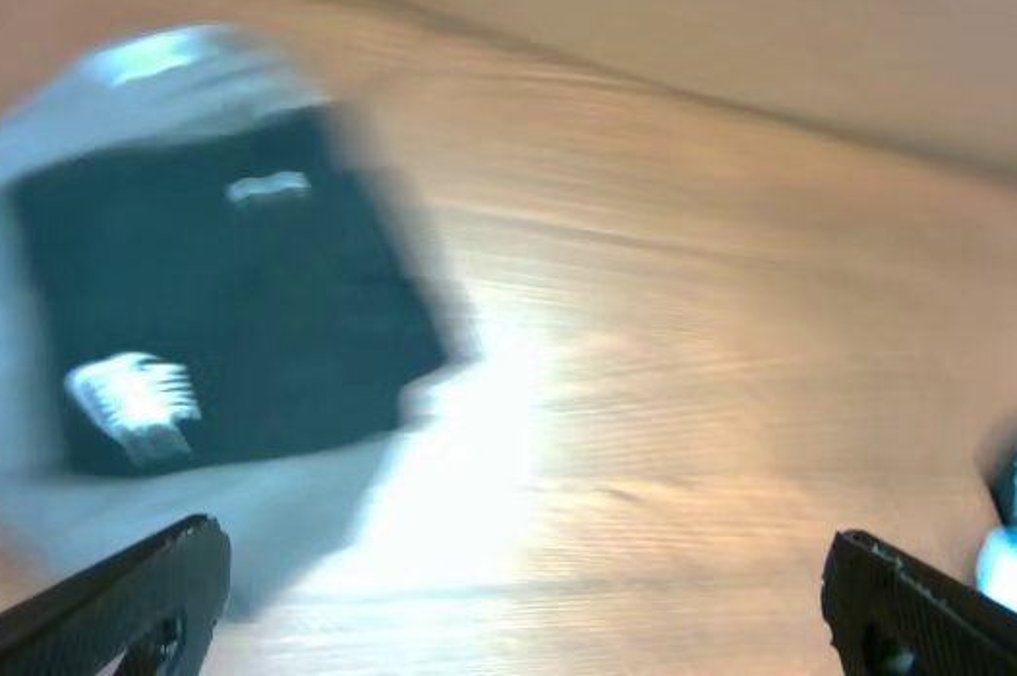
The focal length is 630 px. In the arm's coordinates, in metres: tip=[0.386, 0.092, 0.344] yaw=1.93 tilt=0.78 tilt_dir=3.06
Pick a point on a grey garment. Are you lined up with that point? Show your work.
Grey garment: at (285, 503)
Spot straight below the gripper: (327, 497)
Gap right in the image ~ -0.024 m
Gap up in the image ~ -0.003 m
Image right, in the arm's axes = (cos(yaw), sin(yaw)) = (cos(1.93), sin(1.93)) = (-0.352, 0.936)
Image up, in the arm's axes = (-sin(yaw), cos(yaw)) = (-0.936, -0.352)
Move = gap right * image right + gap up * image up = -0.024 * (-0.352, 0.936) + (-0.003) * (-0.936, -0.352) = (0.011, -0.021) m
Target = tip + move = (0.386, 0.092) + (0.011, -0.021) = (0.397, 0.071) m
Distance to move = sqrt(0.011**2 + (-0.021)**2) = 0.024 m
Lined up (within 0.02 m)? 0.024 >= 0.02, so no
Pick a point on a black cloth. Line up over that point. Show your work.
Black cloth: at (260, 290)
Spot straight below the gripper: (327, 497)
Gap right in the image ~ -0.046 m
Gap up in the image ~ 0.100 m
Image right, in the arm's axes = (cos(yaw), sin(yaw)) = (cos(1.93), sin(1.93)) = (-0.352, 0.936)
Image up, in the arm's axes = (-sin(yaw), cos(yaw)) = (-0.936, -0.352)
Move = gap right * image right + gap up * image up = -0.046 * (-0.352, 0.936) + 0.100 * (-0.936, -0.352) = (-0.077, -0.078) m
Target = tip + move = (0.386, 0.092) + (-0.077, -0.078) = (0.309, 0.014) m
Distance to move = sqrt((-0.077)**2 + (-0.078)**2) = 0.110 m
Lined up before moving (within 0.02 m)? 0.110 >= 0.02, so no
